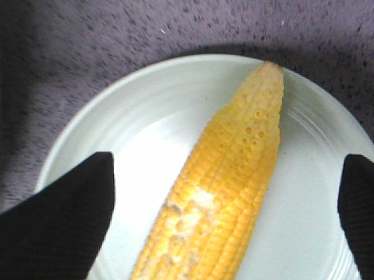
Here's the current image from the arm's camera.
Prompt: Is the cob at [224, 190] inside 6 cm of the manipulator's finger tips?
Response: yes

